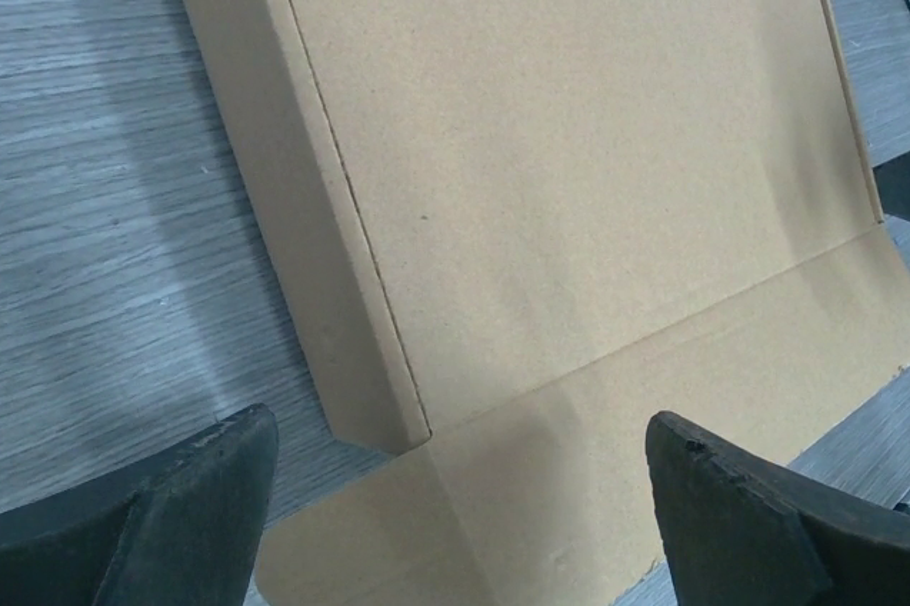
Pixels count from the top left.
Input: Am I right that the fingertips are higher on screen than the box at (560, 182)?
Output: no
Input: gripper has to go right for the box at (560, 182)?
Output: yes
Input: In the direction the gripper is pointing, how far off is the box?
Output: 7.0 centimetres
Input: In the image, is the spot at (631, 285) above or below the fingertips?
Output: above
